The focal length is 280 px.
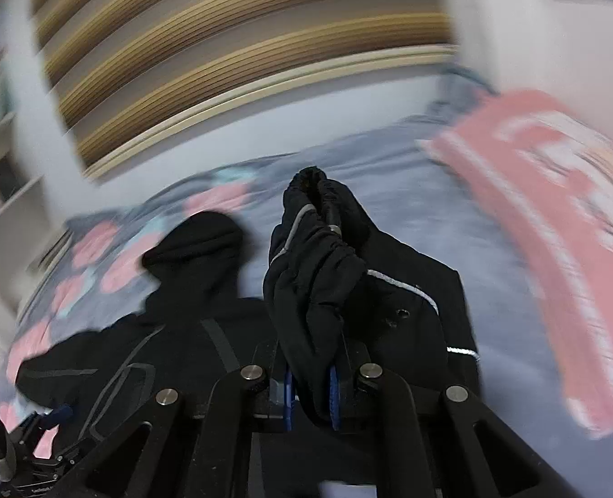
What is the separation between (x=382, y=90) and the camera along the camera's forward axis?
0.736 m

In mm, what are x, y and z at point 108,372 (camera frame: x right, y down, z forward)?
(-386, 243, 398)

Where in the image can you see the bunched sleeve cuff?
(317,262)

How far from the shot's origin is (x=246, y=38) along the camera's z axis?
2.001 ft

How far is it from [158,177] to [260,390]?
3.444ft

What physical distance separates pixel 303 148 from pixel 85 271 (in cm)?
90.0

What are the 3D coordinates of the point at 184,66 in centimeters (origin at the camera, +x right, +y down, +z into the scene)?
(-37.4, -55.2, 64.7)

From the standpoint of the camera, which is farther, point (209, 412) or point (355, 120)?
point (355, 120)

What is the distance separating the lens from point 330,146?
30.66 inches

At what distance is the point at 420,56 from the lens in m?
0.632

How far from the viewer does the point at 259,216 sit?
673 millimetres

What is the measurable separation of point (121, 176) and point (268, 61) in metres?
0.713

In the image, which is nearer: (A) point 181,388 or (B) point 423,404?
(B) point 423,404

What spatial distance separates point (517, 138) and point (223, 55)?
78.4cm

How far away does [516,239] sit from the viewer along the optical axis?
36.7cm

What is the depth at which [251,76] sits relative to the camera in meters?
0.689

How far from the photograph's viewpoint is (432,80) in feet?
2.291

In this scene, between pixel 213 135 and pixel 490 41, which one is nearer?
pixel 490 41
